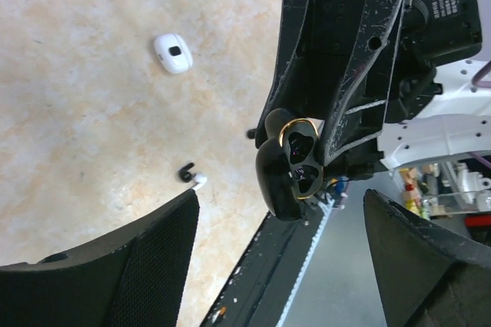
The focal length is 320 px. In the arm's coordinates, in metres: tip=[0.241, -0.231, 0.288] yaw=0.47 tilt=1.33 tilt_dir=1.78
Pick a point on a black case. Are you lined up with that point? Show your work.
Black case: pixel (289, 163)
Spot straight below the gripper: (86, 236)
Error right in the picture ≈ 0.007 m
Error up in the picture ≈ 0.018 m
Picture right, in the arm's axes = (cos(yaw), sin(yaw)) = (cos(0.47), sin(0.47)) = (0.892, 0.453)
Picture up, in the arm's axes = (-sin(yaw), cos(yaw)) = (-0.453, 0.892)
Move = error right × picture right + error up × picture up = 0.007 × (0.892, 0.453) + 0.018 × (-0.453, 0.892) = (-0.002, 0.019) m
Target = tip + move = (0.241, -0.231) + (-0.002, 0.019) = (0.239, -0.212) m
Length of the move = √((-0.002)² + 0.019²) = 0.019 m
Lined up (within 0.02 m)? 0.019 < 0.02, so yes
